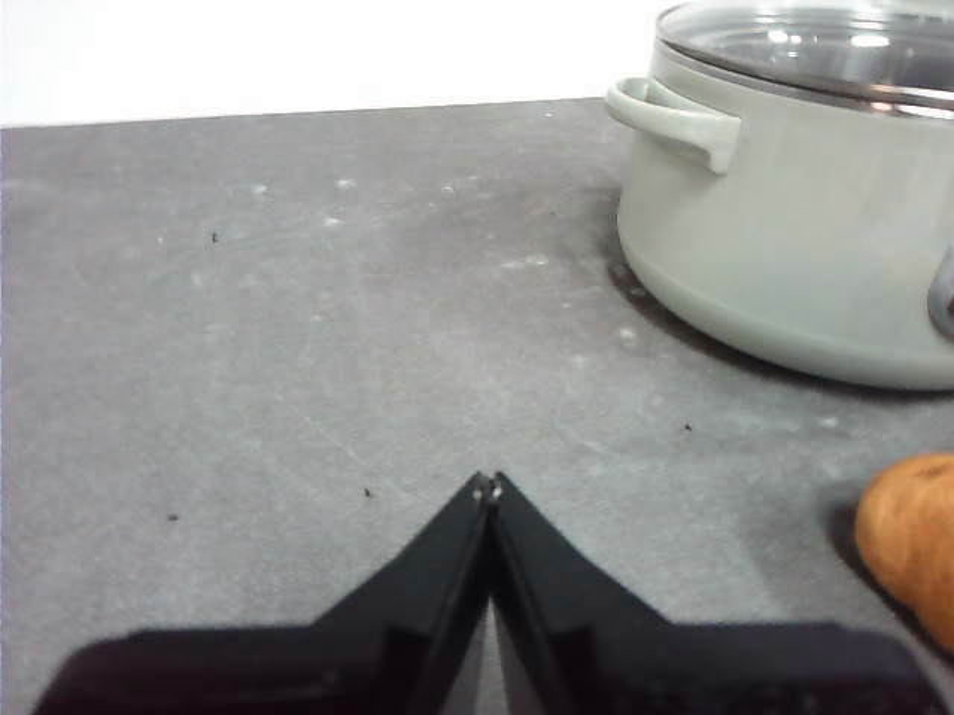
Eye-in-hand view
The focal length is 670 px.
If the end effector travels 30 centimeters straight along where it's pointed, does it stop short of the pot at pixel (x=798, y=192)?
No.
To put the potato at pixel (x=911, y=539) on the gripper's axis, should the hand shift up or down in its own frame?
Down.
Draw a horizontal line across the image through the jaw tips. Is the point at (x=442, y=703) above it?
No.
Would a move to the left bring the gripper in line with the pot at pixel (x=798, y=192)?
No.
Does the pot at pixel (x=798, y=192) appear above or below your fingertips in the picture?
Above.
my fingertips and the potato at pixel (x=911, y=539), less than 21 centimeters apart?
Yes.
